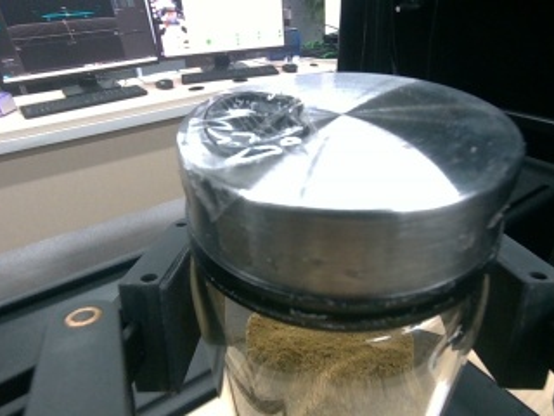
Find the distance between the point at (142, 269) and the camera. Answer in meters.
0.075 meters
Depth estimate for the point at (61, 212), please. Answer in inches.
54.5 inches
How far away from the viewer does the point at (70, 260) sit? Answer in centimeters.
182.4 centimeters
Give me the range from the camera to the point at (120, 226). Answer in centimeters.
207.9 centimeters
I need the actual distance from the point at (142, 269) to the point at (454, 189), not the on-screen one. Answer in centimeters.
5.8 centimeters
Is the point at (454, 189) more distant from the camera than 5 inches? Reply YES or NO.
NO
